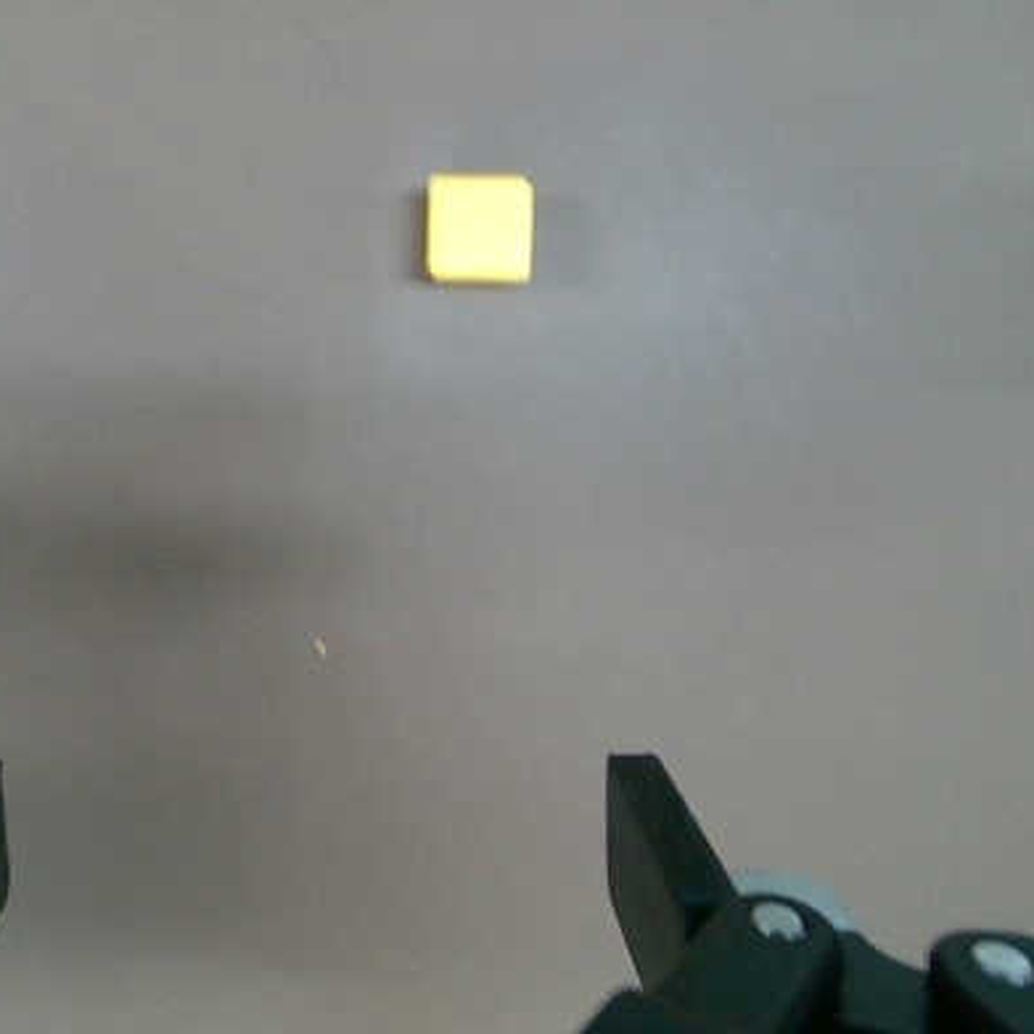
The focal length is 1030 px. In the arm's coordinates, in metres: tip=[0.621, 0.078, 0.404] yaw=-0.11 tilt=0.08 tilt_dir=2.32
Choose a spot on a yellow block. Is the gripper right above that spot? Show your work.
Yellow block: pixel (477, 212)
Spot straight below the gripper: (395, 465)
Offset right in the picture ≈ 0.044 m
Offset up in the picture ≈ 0.133 m
Picture right, in the arm's axes = (cos(yaw), sin(yaw)) = (cos(-0.11), sin(-0.11)) = (0.994, -0.110)
Picture up, in the arm's axes = (-sin(yaw), cos(yaw)) = (0.110, 0.994)
Move = offset right × picture right + offset up × picture up = 0.044 × (0.994, -0.110) + 0.133 × (0.110, 0.994) = (0.058, 0.127) m
New position = tip + move = (0.621, 0.078) + (0.058, 0.127) = (0.679, 0.205) m
Distance to move = √(0.058² + 0.127²) = 0.140 m
Lined up (within 0.02 m)? 0.140 ≥ 0.02, so no
